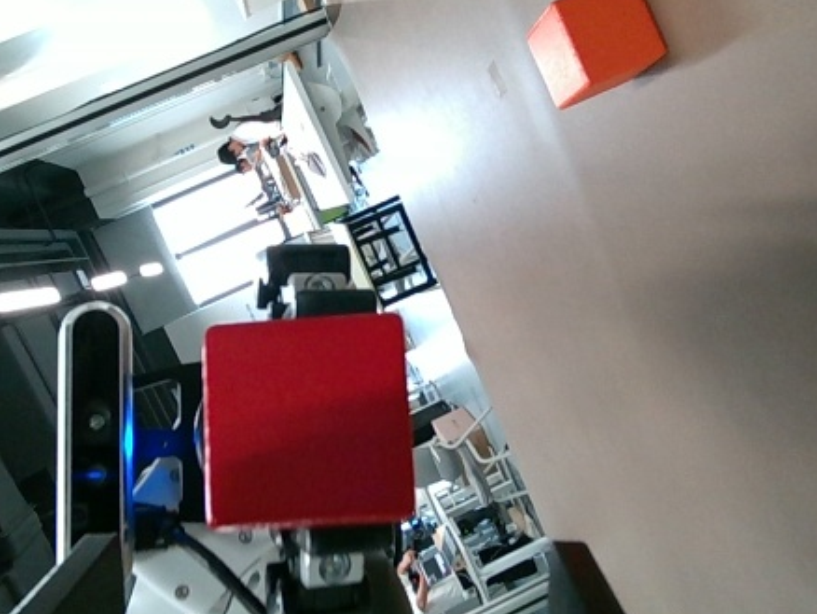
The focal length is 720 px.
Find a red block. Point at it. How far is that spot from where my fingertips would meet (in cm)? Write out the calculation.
Where the fingertips would meet: at (343, 557), depth: about 16.4 cm
Red block: at (595, 38), depth: about 37.8 cm
Forward = object depth - fingertip depth = 37.8 - 16.4 = 21.4 cm
Right of the fingertips: about 11.9 cm
Down from the fingertips: about -19.4 cm
Straight-line distance = sqrt(forward^2 + right^2 + down^2) = sqrt(21.4^2 + 11.9^2 + (-19.4)^2) = 31.2 cm
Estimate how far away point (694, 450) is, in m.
0.571
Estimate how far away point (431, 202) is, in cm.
111.4
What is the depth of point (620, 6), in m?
0.377
